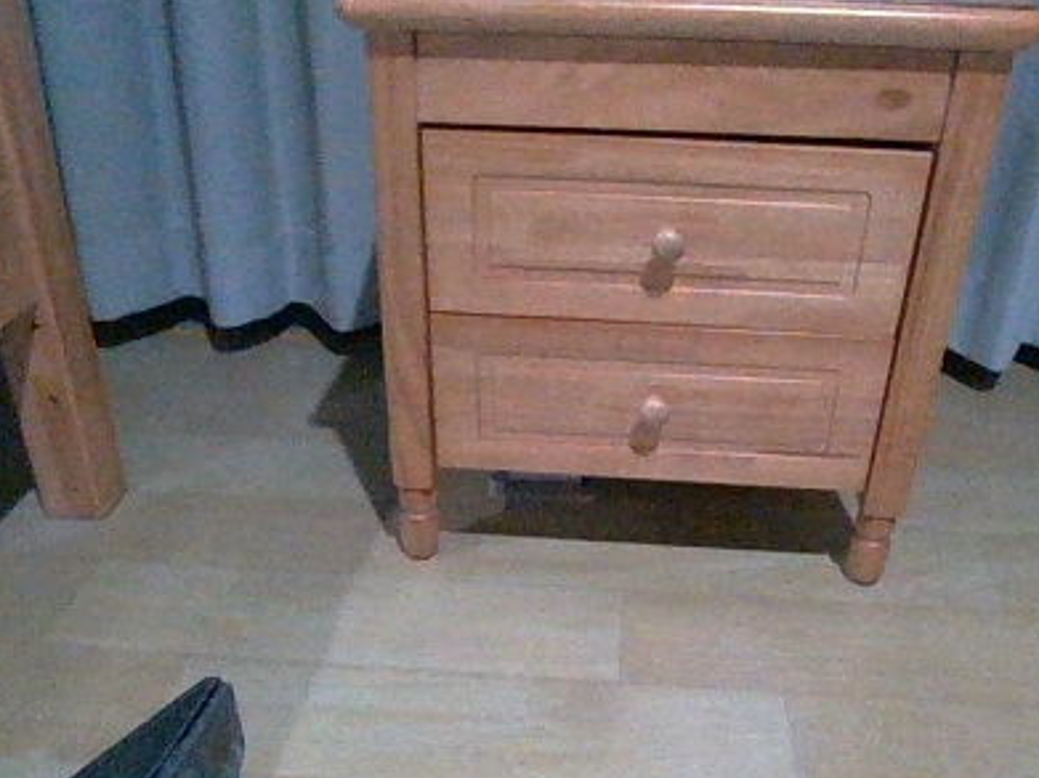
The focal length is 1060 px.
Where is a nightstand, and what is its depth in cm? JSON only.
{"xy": [681, 176], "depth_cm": 77.3}
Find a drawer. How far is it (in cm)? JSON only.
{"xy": [546, 224], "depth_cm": 79.4}
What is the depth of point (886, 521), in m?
0.90
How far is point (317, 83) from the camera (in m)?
1.10
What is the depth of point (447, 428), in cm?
88.3
